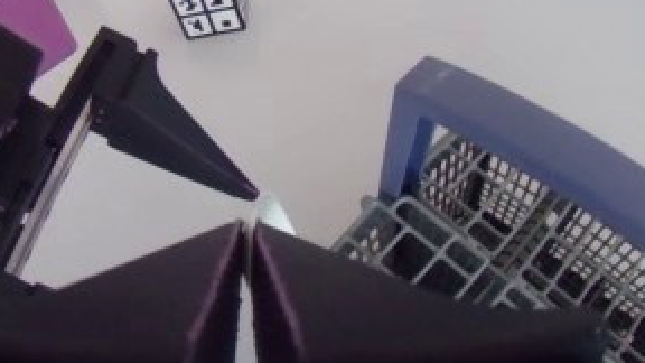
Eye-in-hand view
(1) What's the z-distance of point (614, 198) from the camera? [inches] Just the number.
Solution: 4.5
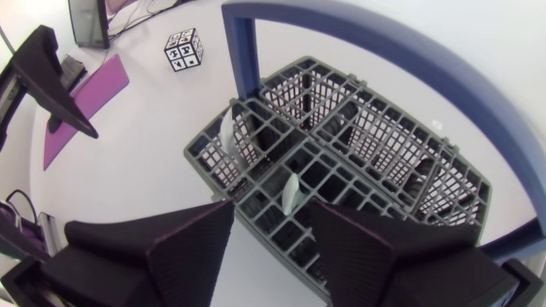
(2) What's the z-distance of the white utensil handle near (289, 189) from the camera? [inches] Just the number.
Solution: 5.2
